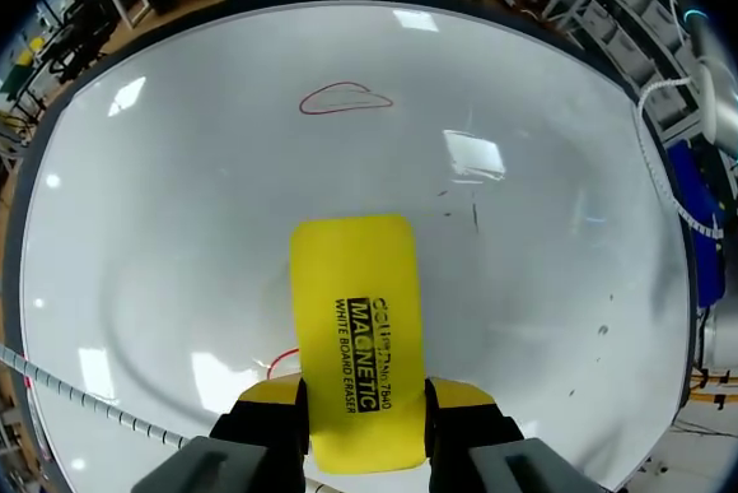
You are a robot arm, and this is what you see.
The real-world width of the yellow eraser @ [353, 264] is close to 0.044 m.
